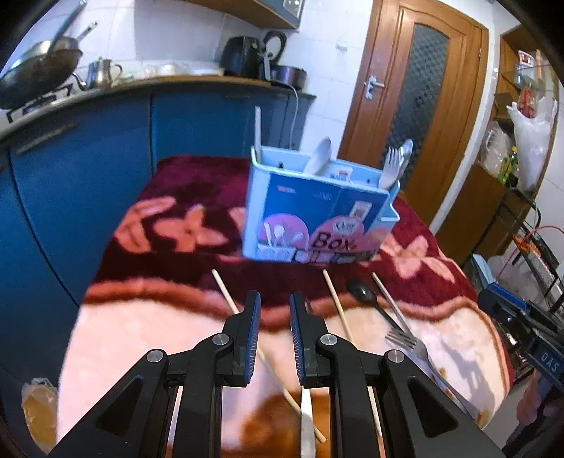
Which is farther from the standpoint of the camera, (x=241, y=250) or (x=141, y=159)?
(x=141, y=159)

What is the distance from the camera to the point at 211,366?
62 millimetres

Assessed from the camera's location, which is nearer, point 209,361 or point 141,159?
point 209,361

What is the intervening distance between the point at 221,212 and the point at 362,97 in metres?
1.379

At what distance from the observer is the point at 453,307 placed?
9.14 inches

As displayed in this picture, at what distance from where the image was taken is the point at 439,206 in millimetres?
1257

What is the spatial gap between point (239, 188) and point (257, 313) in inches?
12.10

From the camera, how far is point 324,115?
1.330 m

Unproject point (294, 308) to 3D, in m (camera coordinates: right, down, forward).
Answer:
(0.009, 0.033, 0.104)

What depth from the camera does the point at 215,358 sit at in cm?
6.7

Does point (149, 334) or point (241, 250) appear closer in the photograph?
point (149, 334)

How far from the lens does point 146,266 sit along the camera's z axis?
0.691 feet

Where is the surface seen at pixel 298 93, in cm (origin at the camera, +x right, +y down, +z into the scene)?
(12.6, -88.2, 107.5)

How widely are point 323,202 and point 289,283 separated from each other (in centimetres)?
9.3

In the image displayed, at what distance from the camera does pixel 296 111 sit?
1.168 m

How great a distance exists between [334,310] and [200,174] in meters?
0.344

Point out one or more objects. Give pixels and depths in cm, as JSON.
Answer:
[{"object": "blanket-covered table", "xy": [148, 338], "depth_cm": 15.3}, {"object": "blue utensil box", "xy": [319, 208], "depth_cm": 20.3}]

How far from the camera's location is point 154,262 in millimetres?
217
